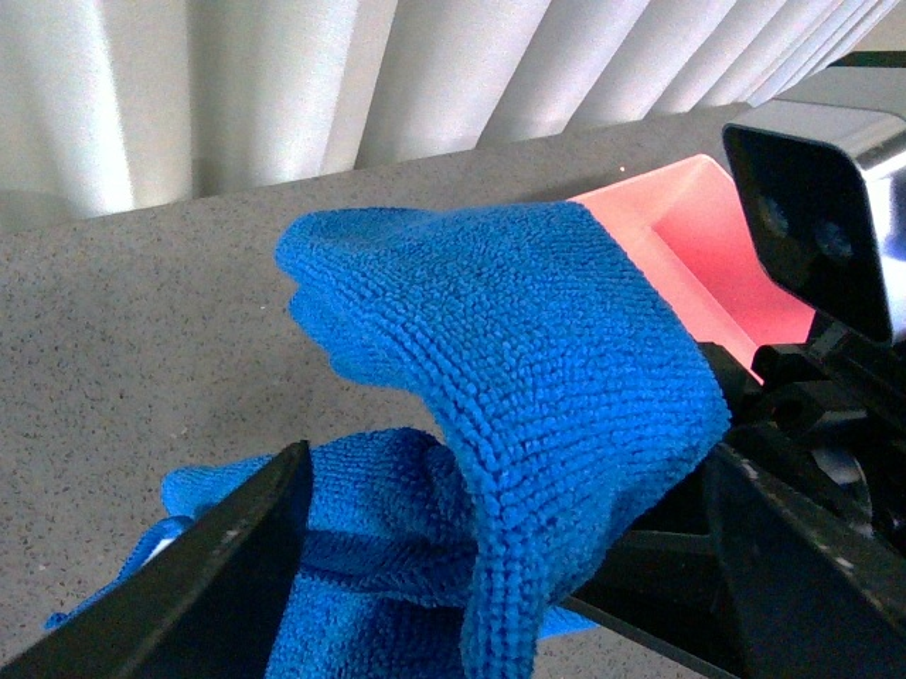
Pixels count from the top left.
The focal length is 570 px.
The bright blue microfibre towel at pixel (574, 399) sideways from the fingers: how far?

right 10 mm

